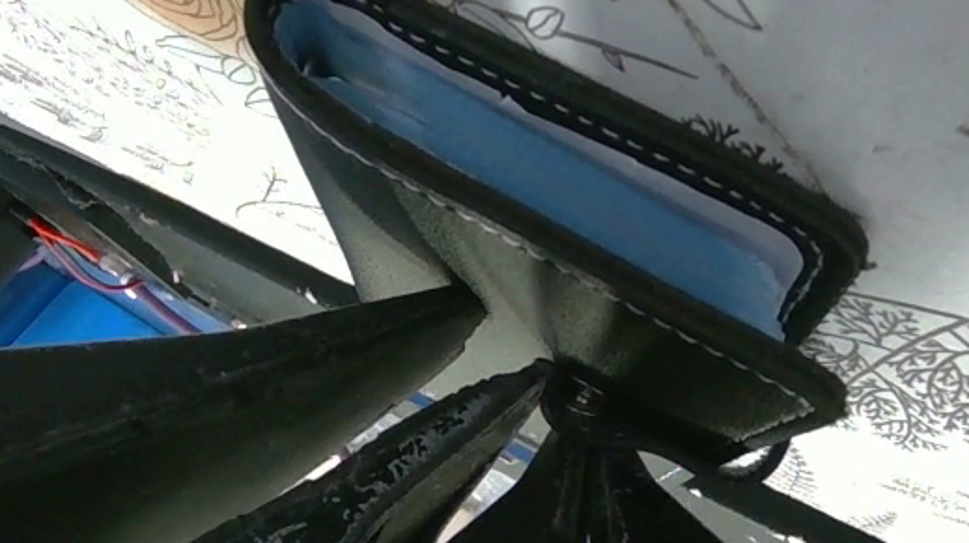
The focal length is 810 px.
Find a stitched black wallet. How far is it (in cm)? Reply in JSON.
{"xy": [656, 260], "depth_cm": 8.8}
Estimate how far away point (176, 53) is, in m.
0.137
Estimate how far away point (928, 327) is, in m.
0.093
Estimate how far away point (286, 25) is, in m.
0.091
